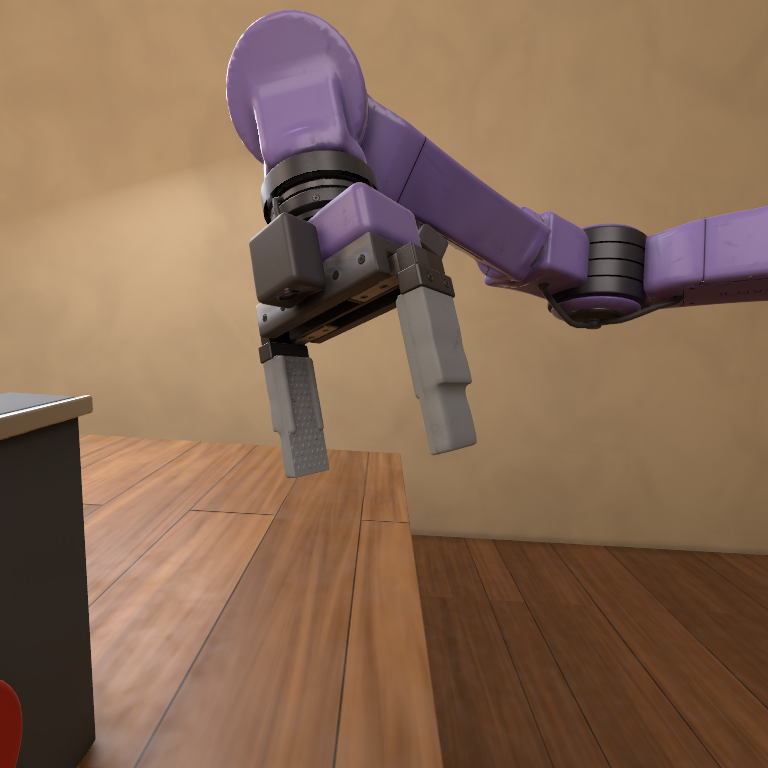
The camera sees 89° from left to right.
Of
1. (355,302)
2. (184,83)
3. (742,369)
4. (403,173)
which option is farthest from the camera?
(742,369)

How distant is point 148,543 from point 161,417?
1492 millimetres

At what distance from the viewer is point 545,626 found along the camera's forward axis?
4.526ft

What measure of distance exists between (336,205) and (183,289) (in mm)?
1821

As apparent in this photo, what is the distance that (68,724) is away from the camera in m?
0.26

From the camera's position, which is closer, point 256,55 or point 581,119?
point 256,55

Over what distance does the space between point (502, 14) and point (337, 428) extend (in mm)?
1879

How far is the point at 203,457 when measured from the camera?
0.87m

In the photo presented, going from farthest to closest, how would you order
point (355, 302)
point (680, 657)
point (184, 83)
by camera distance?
point (184, 83)
point (680, 657)
point (355, 302)

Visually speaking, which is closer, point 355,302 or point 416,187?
point 355,302

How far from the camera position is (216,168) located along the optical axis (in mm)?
1674

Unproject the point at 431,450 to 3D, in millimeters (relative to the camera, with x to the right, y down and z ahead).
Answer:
(21, 29, 170)

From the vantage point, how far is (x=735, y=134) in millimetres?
1662

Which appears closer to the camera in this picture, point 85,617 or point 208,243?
point 85,617

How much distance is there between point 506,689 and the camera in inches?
44.33

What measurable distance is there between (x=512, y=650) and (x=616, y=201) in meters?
1.82

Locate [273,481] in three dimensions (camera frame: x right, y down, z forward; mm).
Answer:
(-217, 192, 765)

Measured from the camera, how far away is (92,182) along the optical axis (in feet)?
5.51

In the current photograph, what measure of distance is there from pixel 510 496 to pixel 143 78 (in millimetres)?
2455

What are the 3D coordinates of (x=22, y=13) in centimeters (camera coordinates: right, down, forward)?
(-147.1, -150.7, 158.3)

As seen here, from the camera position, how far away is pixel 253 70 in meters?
0.21

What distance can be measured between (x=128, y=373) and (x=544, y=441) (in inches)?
78.01

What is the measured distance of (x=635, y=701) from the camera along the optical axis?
3.657 feet
